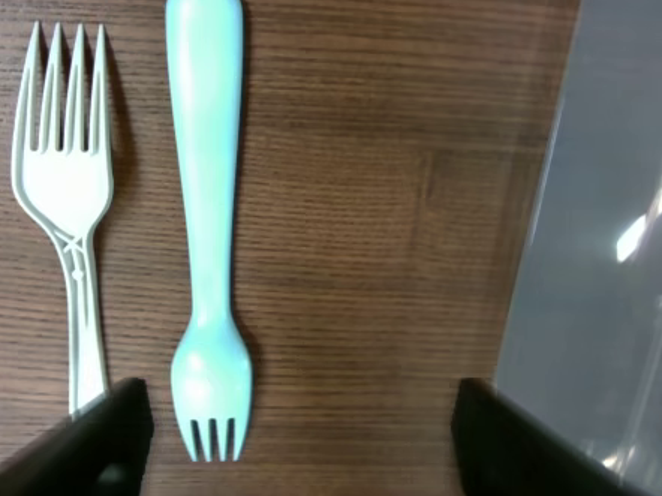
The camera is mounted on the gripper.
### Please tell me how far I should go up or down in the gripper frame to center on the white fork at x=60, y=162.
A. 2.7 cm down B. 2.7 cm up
B.

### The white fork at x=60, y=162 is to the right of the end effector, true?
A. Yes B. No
B.

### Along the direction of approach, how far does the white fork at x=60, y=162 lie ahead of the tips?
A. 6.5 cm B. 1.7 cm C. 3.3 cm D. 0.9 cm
A.

